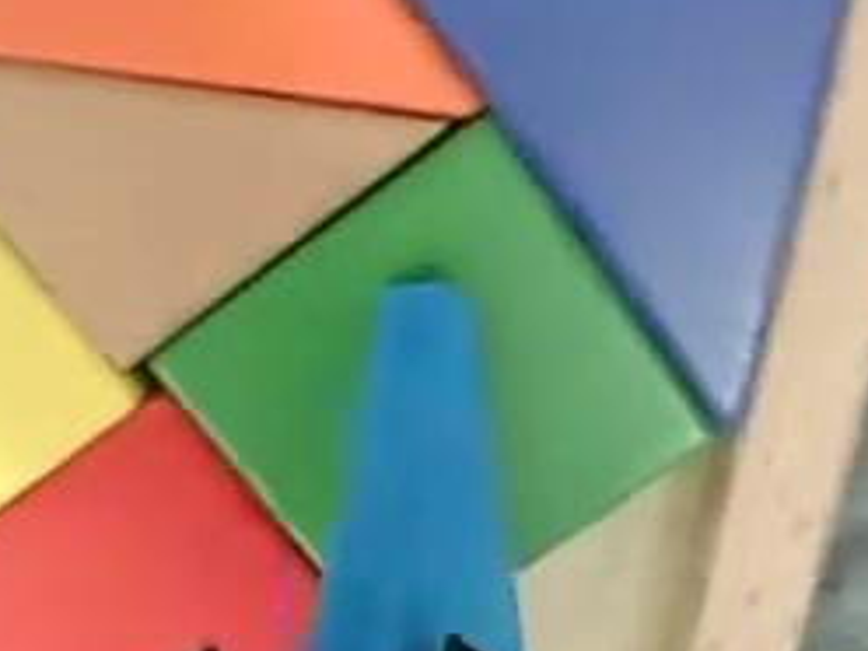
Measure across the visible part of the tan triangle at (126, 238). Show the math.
Physical size ≈ 2.2 cm
Opposite edges: (110, 357), (147, 86)
Size in the image = √((147 − 110)² + (357 − 86)²) = 274 px
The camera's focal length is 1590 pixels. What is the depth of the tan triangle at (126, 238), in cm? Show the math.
Depth = focal length × physical size / size in the image = 1590 × 2.2 / 274 = 12.8 cm
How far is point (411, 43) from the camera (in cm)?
12.0
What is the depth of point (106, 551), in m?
0.14
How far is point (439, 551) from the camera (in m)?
0.12
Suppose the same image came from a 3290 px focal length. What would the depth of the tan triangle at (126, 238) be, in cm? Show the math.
Depth = focal length × physical size / size in the image = 3290 × 2.2 / 274 = 26.4 cm
